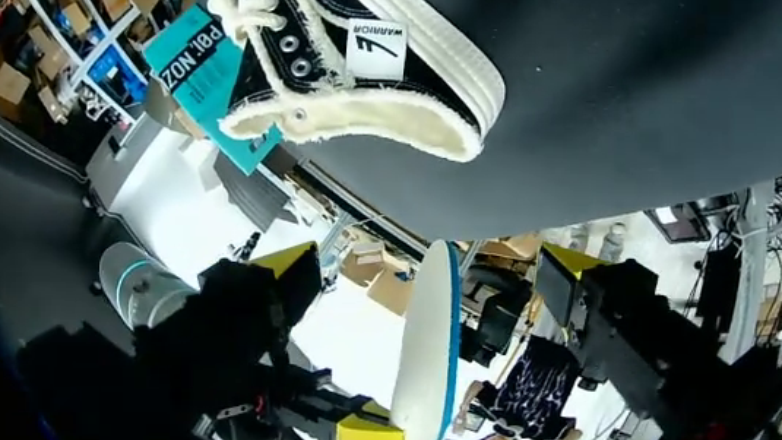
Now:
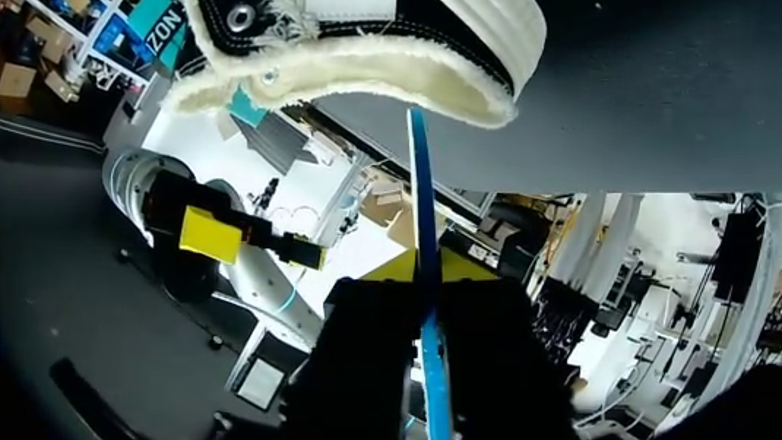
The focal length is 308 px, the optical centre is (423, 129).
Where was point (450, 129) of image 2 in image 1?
[429, 175]
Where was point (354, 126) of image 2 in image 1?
[342, 180]
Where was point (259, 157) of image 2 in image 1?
[239, 211]
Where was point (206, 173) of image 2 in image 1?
[186, 220]
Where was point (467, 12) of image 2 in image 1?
[449, 76]
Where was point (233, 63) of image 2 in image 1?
[297, 97]
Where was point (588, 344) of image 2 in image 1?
[578, 397]
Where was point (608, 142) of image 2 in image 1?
[562, 176]
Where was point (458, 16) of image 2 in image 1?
[443, 79]
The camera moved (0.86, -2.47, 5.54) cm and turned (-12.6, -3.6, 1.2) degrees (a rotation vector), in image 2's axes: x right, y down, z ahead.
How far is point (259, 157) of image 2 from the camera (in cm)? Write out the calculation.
Match in image 1: (239, 211)
Lens distortion: too large to triangulate
Depth ~ 296.0 cm
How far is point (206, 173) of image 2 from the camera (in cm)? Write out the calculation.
Match in image 1: (186, 220)
Lens distortion: too large to triangulate
Depth ~ 279.9 cm
